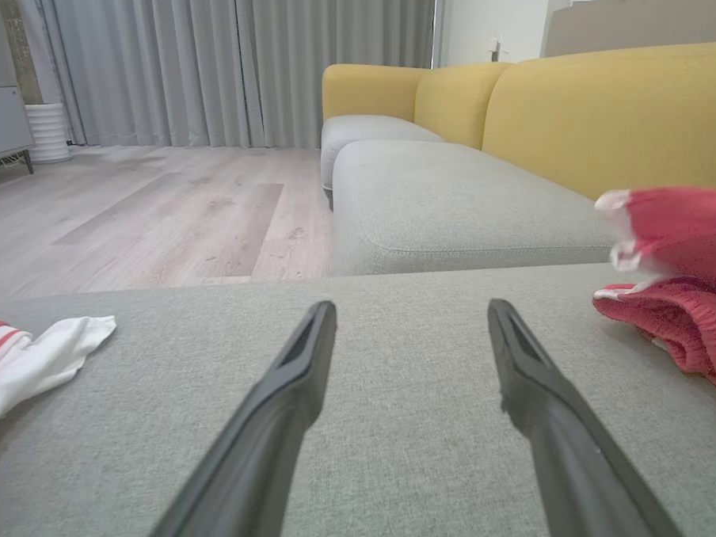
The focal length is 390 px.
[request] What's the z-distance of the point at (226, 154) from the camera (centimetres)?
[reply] 314.4 cm
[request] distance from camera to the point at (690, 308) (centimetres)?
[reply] 21.5 cm
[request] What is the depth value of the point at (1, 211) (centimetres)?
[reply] 180.0 cm
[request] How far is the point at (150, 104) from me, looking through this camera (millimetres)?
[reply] 3314 mm
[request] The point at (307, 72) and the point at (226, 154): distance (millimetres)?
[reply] 962 mm
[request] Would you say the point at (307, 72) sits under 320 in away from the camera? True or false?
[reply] true
